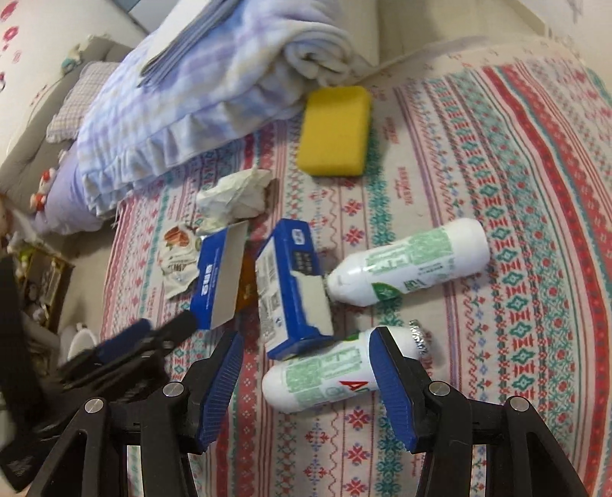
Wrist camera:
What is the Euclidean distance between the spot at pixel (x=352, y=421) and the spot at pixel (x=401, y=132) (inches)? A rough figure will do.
10 in
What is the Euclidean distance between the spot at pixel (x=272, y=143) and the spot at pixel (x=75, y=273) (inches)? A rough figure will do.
69 in
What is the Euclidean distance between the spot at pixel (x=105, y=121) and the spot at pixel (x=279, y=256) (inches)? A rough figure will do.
18 in
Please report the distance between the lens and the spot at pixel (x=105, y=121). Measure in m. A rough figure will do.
0.38 m
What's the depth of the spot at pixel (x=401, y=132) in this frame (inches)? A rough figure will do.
10 in
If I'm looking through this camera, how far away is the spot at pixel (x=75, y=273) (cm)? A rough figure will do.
134 cm
